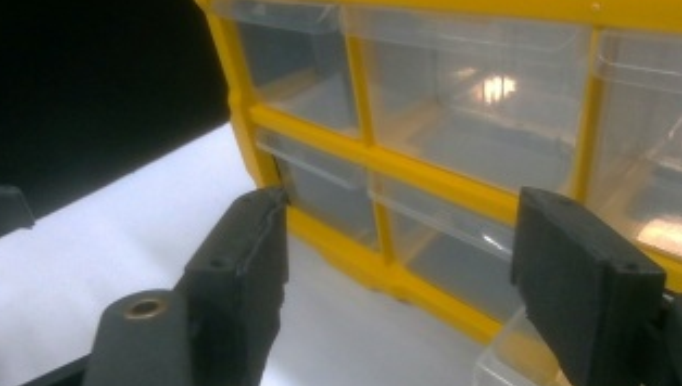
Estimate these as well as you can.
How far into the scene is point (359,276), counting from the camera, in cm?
Approx. 34.4 cm
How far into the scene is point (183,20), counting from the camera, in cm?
Approx. 54.2 cm
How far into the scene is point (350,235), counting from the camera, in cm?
Approx. 35.7 cm
